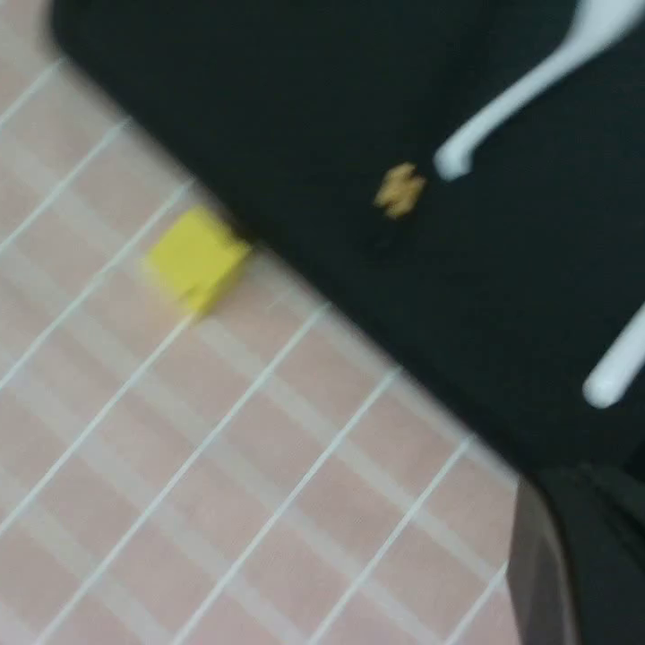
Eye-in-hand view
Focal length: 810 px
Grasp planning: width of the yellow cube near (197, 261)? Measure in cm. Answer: 4.8cm.
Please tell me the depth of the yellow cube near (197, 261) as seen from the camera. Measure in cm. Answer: 39.1cm.
